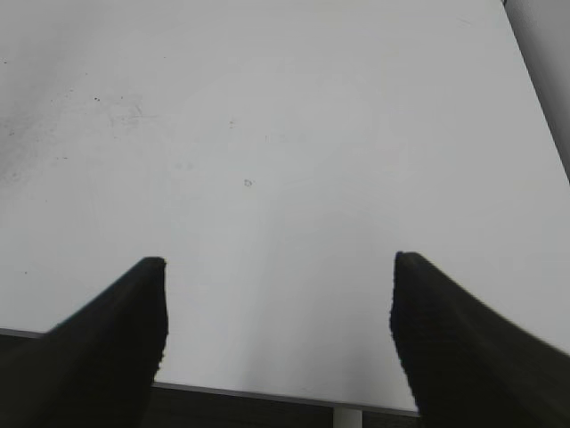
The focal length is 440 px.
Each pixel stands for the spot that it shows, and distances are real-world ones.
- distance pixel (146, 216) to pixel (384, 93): 28.5cm
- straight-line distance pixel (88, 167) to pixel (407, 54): 37.7cm
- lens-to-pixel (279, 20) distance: 55.5cm
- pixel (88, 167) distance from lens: 40.3cm
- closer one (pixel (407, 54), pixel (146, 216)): Pixel (146, 216)
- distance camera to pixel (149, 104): 45.6cm
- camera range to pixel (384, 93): 48.5cm
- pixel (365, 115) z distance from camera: 46.3cm
